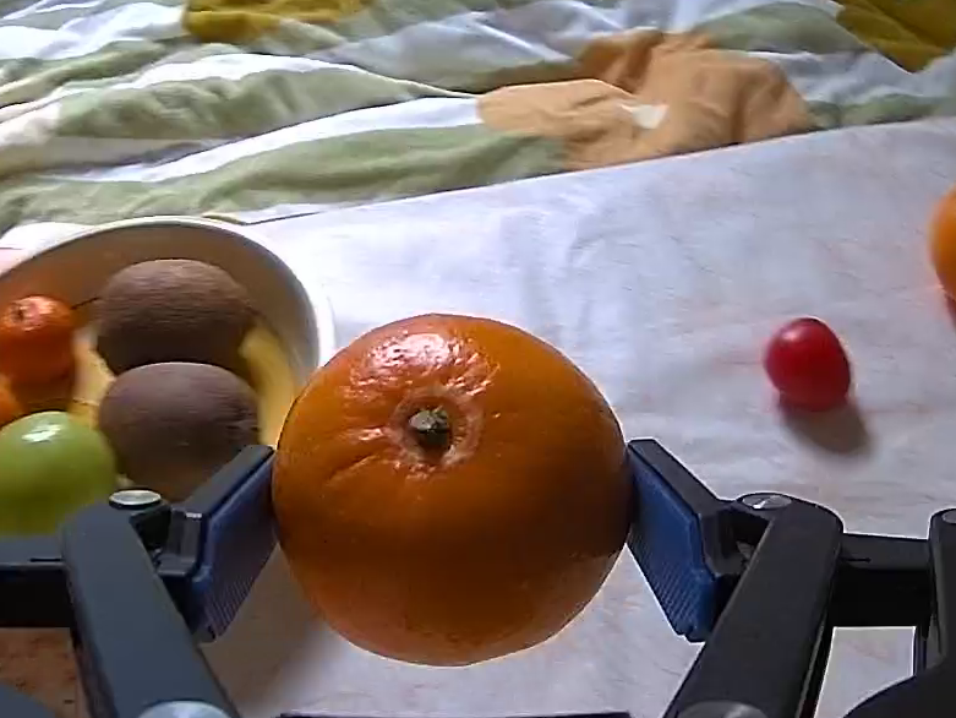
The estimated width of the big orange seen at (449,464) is 2.0 in.
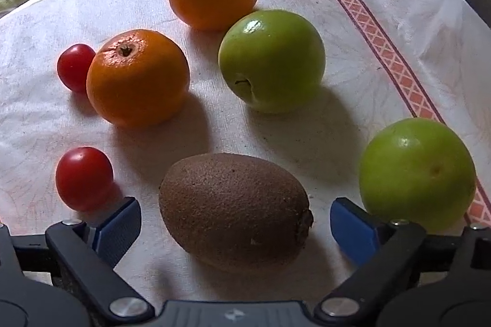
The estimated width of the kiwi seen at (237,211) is 2.2 in.
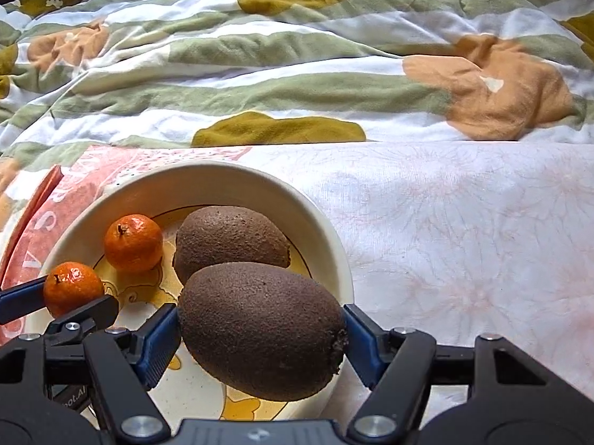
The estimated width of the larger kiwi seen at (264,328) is 2.3 in.
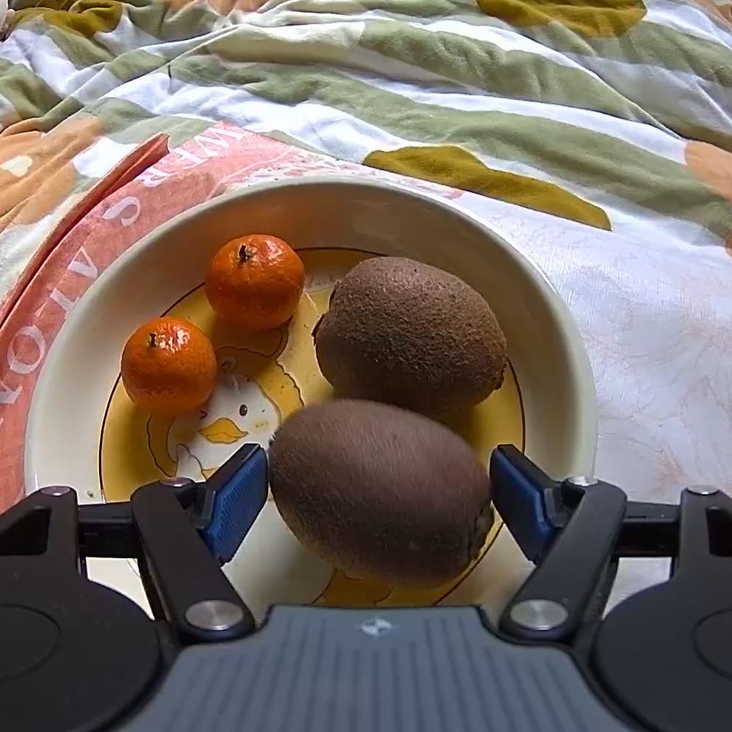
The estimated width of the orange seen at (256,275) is 1.5 in.
